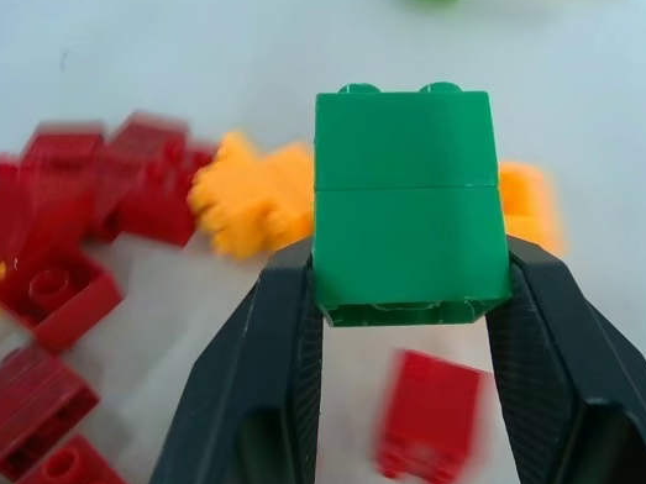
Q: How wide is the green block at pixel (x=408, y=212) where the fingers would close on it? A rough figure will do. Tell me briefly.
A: The span of the green block at pixel (x=408, y=212) from edge to edge is 0.03 meters.
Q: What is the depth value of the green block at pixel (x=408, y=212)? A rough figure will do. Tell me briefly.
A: The camera is separated from the green block at pixel (x=408, y=212) by 0.08 meters.
